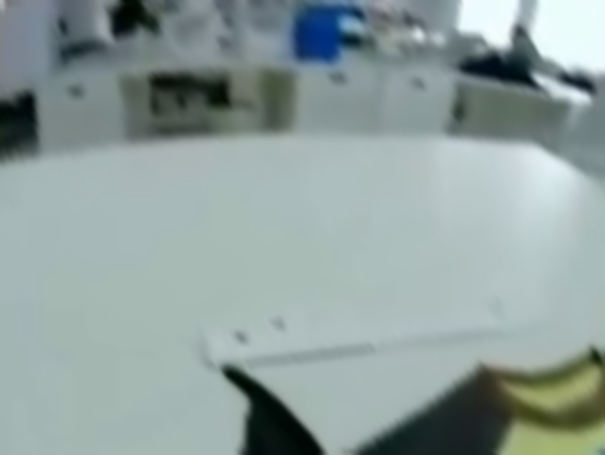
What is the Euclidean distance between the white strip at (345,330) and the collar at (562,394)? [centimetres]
Approximately 17.6 cm.
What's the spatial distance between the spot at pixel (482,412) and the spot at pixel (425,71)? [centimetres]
Approximately 220.9 cm.
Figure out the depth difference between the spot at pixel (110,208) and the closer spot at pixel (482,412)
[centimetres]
Approximately 29.2 cm.
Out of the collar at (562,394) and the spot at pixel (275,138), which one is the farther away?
The spot at pixel (275,138).
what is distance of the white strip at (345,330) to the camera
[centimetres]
Approximately 37.5 cm.
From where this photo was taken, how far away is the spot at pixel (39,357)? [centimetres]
Approximately 33.2 cm.
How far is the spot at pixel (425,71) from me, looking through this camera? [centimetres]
Approximately 225.6 cm.
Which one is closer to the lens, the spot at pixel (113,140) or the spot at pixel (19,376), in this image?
The spot at pixel (19,376).
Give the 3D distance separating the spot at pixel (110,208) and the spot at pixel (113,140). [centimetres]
Approximately 165.3 cm.
